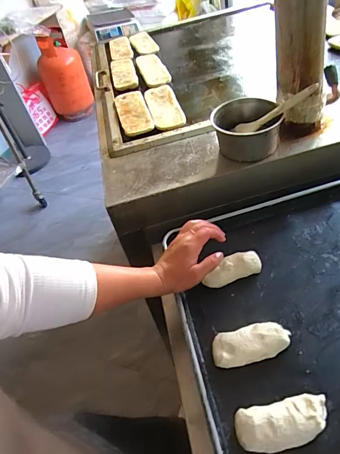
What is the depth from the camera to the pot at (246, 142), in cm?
71.3
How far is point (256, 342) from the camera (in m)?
0.464
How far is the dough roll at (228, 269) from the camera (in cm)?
55.8
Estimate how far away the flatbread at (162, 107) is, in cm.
87.6
